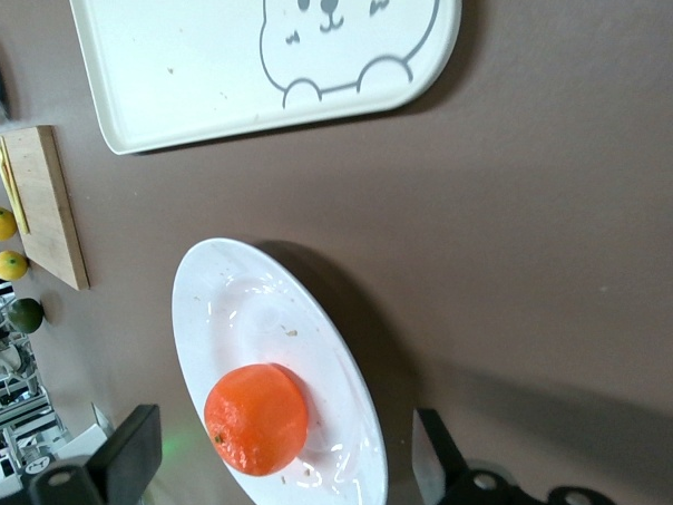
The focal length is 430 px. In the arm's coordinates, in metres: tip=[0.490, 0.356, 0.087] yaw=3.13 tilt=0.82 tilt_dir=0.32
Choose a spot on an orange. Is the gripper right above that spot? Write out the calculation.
Orange: at (255, 408)
Where the gripper would land: (420, 331)
Error right in the picture: about -0.089 m
Error up in the picture: about -0.073 m
Picture right, in the arm's axes = (cos(yaw), sin(yaw)) = (cos(3.13), sin(3.13)) = (-1.000, 0.012)
Picture up, in the arm's axes = (-sin(yaw), cos(yaw)) = (-0.012, -1.000)
Move = error right * picture right + error up * picture up = -0.089 * (-1.000, 0.012) + (-0.073) * (-0.012, -1.000) = (0.090, 0.072) m
New position = tip + move = (0.490, 0.356) + (0.090, 0.072) = (0.580, 0.428) m
Distance to move = sqrt(0.090^2 + 0.072^2) = 0.115 m
Lined up (within 0.02 m)? 0.115 >= 0.02, so no
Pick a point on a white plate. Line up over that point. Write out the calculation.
White plate: at (243, 313)
Where the gripper would land: (420, 331)
Error right in the picture: about -0.148 m
Error up in the picture: about -0.039 m, ignoring height (the point only appears above the landing spot because of the viewpoint)
Picture right, in the arm's axes = (cos(yaw), sin(yaw)) = (cos(3.13), sin(3.13)) = (-1.000, 0.012)
Picture up, in the arm's axes = (-sin(yaw), cos(yaw)) = (-0.012, -1.000)
Move = error right * picture right + error up * picture up = -0.148 * (-1.000, 0.012) + (-0.039) * (-0.012, -1.000) = (0.148, 0.037) m
New position = tip + move = (0.490, 0.356) + (0.148, 0.037) = (0.638, 0.393) m
Distance to move = sqrt(0.148^2 + 0.037^2) = 0.153 m
Already lined up (within 0.02 m)? 0.153 >= 0.02, so no
